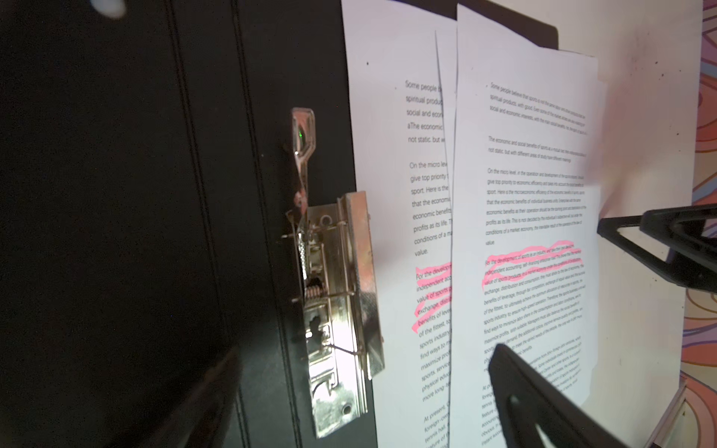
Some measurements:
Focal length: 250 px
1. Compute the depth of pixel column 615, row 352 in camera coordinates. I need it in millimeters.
Approximately 303 millimeters
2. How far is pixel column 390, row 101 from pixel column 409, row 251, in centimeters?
Approximately 7.3 centimeters
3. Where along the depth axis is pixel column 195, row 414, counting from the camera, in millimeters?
Approximately 71 millimeters
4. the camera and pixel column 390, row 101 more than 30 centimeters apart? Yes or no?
No
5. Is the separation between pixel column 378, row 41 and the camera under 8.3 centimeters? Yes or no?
No
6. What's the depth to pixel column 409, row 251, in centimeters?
Approximately 13.7 centimeters
